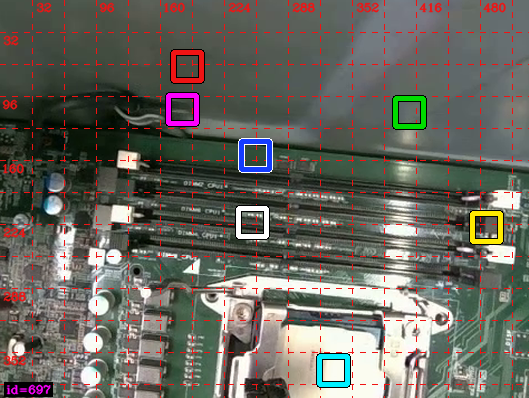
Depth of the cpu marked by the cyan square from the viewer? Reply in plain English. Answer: The camera depth at the cpu marked by the cyan square is 6.8 inches.
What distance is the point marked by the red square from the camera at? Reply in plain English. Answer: From the viewpoint of this photo, the point marked by the red square is 4.5 inches away.
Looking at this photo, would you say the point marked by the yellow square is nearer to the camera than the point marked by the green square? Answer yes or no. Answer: no
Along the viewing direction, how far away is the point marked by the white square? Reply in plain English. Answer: In this image, the depth of the point marked by the white square is roughly 7.1 inches.
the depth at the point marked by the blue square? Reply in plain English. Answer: Relative to the camera, the point marked by the blue square sits at a depth of 7.2 inches.
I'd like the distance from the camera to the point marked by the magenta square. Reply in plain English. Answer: The point marked by the magenta square lies at roughly 6.4 inches from the camera.
